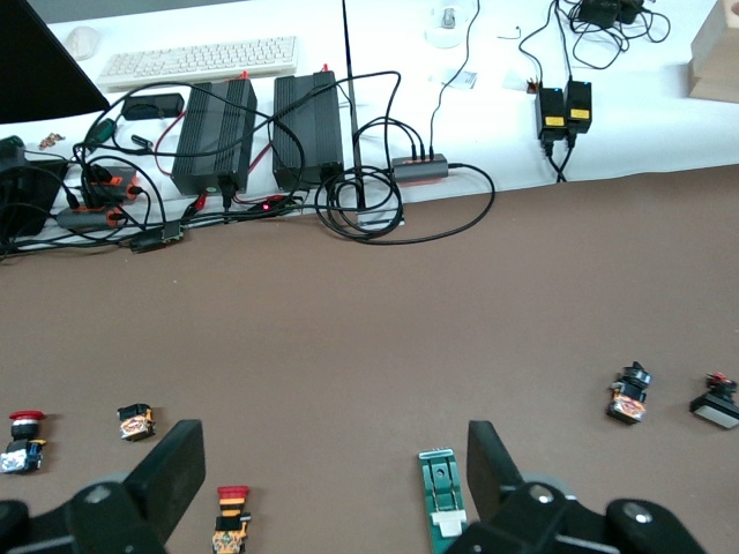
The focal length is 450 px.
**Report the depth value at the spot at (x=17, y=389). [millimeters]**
660 mm

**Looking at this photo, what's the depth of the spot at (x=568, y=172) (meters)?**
0.782 m

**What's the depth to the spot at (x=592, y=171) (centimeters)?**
78.0 cm

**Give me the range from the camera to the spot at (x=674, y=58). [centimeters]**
89.8 cm

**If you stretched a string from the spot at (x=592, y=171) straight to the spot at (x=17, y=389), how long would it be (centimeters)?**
98.7 cm

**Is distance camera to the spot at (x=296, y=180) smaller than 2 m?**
yes

